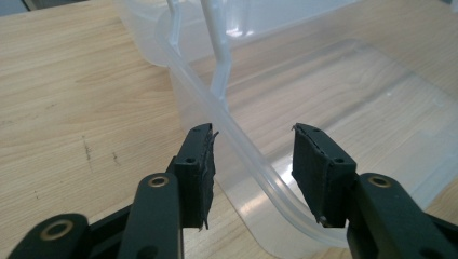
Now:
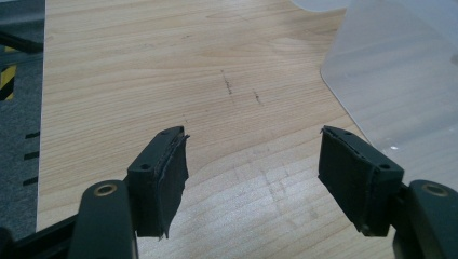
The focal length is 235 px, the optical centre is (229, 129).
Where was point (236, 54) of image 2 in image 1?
[100, 116]
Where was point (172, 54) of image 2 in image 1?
[32, 127]
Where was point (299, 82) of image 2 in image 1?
[159, 134]
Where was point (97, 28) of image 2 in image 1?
out of view
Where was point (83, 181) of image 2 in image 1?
out of view
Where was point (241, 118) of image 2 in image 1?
[96, 182]
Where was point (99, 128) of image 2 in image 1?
out of view
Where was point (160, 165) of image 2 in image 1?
on the gripper
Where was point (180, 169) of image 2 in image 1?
on the gripper
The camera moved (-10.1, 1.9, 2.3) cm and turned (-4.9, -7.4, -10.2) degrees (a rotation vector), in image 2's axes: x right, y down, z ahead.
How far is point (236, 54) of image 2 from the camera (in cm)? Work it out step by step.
In image 1: (100, 116)
Lens distortion: small
Corrected for the turn = (100, 116) rotated by (4.9, 7.4, 10.2) degrees = (141, 78)
Parallax in x = 141 - 236 = -95 px
Pixels from centre = 141 - 229 = -88 px
Depth = (focal length · move right - pixels from centre · move ahead) / parallax = (235 · (-10.1) - (-88) · 2.3) / (-95) = (-2373.5 - (-202.4)) / (-95) = -2171.1 / (-95) = 22.9 cm
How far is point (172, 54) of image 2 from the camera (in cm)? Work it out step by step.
In image 1: (32, 127)
Lens distortion: small
Corrected for the turn = (32, 127) rotated by (4.9, 7.4, 10.2) degrees = (82, 78)
Parallax in x = 82 - 172 = -90 px
Pixels from centre = 82 - 229 = -147 px
Depth = (focal length · move right - pixels from centre · move ahead) / parallax = (235 · (-10.1) - (-147) · 2.3) / (-90) = (-2373.5 - (-338.1)) / (-90) = -2035.4 / (-90) = 22.6 cm
